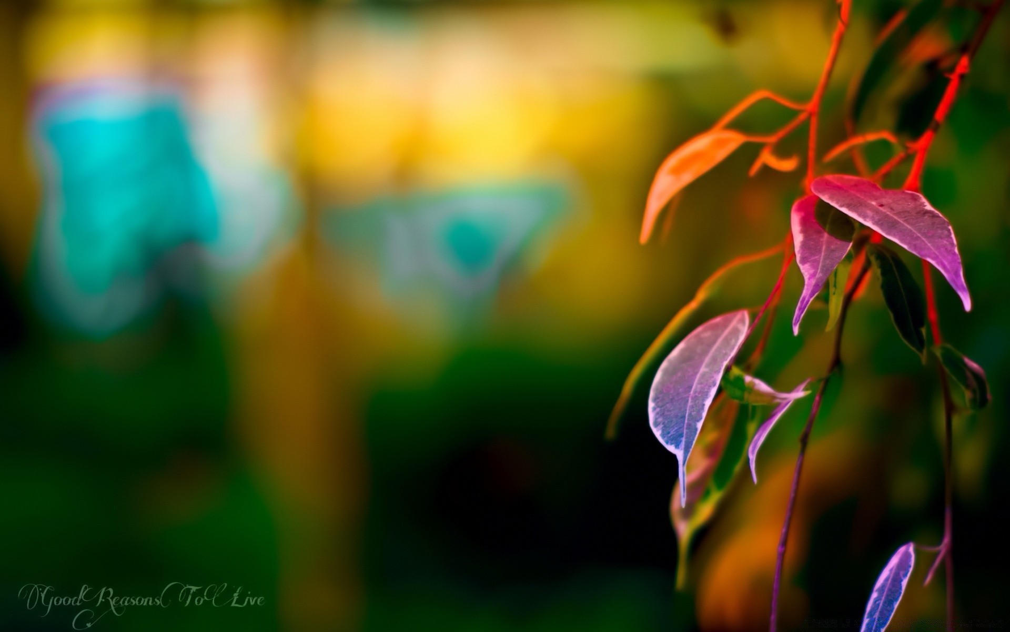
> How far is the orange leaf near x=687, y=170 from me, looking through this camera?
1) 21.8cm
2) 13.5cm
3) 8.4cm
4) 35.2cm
4)
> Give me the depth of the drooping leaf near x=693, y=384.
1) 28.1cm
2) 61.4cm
1)
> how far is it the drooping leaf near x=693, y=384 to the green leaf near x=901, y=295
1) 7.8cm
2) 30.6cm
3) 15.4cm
1)
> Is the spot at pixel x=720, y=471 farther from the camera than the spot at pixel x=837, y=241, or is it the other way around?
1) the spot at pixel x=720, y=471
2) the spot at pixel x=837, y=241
1)
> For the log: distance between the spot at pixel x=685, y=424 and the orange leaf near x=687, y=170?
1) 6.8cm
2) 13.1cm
2)
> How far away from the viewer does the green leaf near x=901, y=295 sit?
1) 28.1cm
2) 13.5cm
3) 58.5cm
1)
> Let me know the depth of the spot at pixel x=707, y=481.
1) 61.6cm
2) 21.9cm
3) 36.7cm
3)
